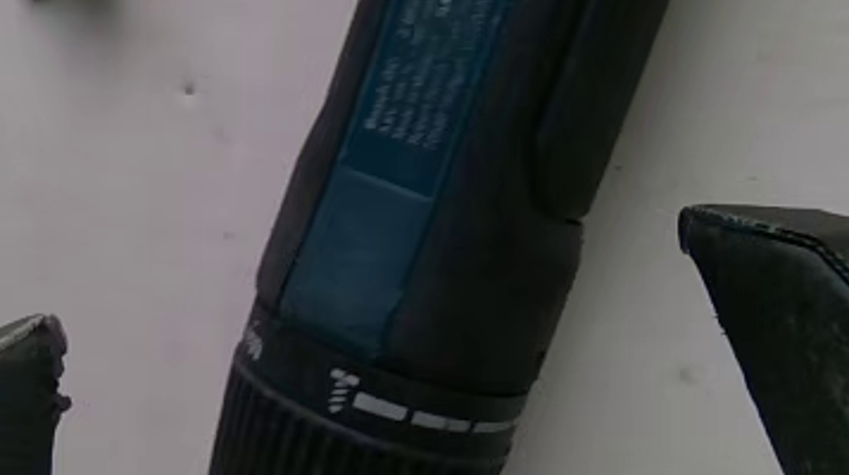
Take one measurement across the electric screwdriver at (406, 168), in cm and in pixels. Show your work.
Physical size ≈ 3.5 cm
Opposite edges: (311, 133), (581, 234)
Size in the image = √((581 − 311)² + (234 − 133)²) = 288 px
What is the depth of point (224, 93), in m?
0.139
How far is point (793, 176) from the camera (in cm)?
12.5
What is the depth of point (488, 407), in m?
0.115
